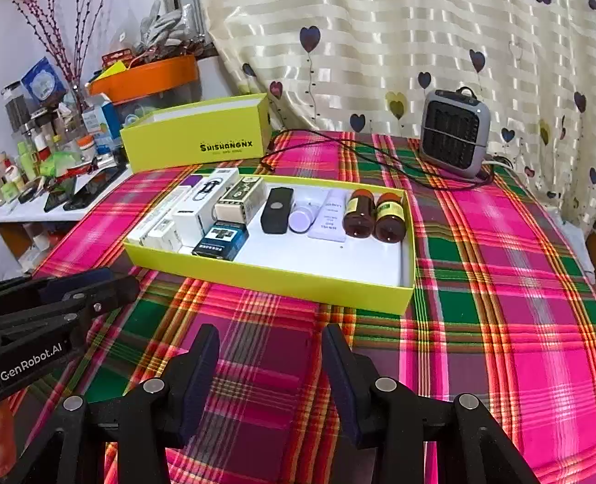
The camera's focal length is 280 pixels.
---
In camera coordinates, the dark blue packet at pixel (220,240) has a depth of 270 millimeters.
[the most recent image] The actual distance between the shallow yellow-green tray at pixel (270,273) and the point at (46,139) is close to 934 millimeters.
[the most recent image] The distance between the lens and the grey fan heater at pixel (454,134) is 386 millimeters.
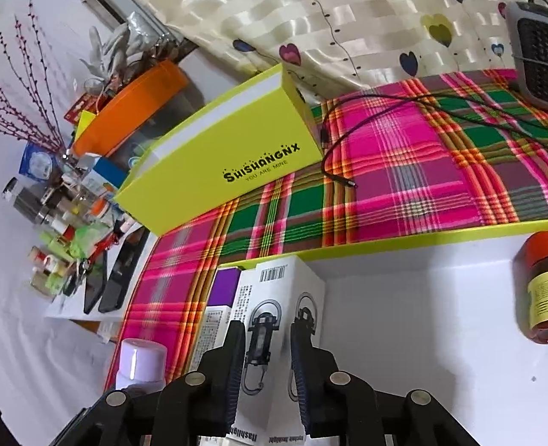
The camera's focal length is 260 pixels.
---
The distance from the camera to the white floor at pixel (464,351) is 103 millimeters.
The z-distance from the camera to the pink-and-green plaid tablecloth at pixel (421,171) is 204 millimeters.
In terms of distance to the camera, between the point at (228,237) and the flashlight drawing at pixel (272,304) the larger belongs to the point at (228,237).
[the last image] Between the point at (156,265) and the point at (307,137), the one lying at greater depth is the point at (156,265).
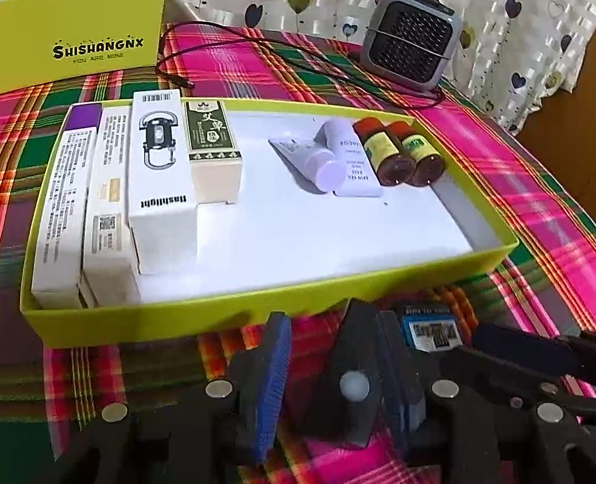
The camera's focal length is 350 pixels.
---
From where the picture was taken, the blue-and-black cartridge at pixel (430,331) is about 163 millimeters away.
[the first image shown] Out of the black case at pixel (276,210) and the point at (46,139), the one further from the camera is the point at (46,139).
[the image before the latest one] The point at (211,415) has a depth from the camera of 62 millimeters.
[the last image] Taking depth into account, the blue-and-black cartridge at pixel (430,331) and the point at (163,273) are 136 millimeters apart.
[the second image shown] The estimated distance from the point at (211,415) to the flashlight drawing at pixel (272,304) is 79 millimeters.
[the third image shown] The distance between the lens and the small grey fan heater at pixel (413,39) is 393 millimeters.
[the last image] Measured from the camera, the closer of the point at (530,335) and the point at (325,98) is the point at (530,335).
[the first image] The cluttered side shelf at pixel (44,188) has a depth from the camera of 519 millimeters.
